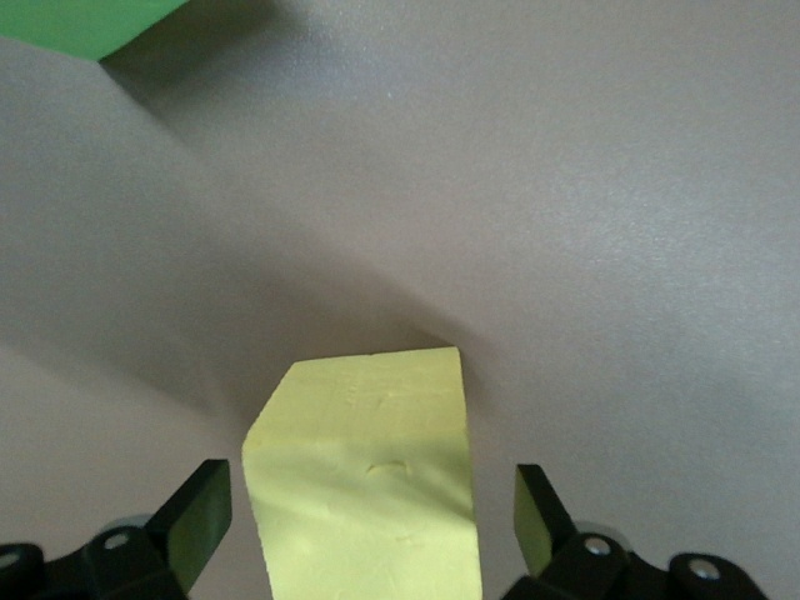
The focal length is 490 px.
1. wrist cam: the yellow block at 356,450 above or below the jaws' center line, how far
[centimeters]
up 2.8 cm
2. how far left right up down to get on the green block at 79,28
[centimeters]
left 8.1 cm and up 14.2 cm
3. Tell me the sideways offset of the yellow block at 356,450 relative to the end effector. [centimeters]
left 0.2 cm
